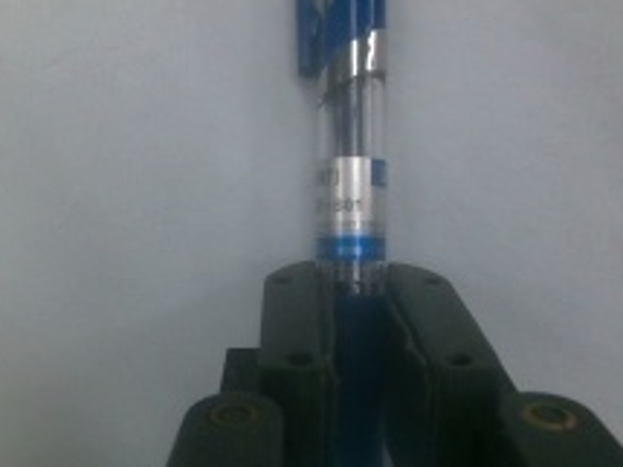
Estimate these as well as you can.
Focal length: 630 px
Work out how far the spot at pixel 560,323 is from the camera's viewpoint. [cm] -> 11.2 centimeters
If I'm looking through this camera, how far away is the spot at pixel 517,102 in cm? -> 11.3 centimeters
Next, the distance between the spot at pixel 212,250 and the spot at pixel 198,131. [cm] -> 2.1 centimeters
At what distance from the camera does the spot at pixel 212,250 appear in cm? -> 11.3 centimeters
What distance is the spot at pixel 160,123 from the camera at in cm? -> 11.4 centimeters
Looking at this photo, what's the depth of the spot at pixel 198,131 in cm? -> 11.4 centimeters
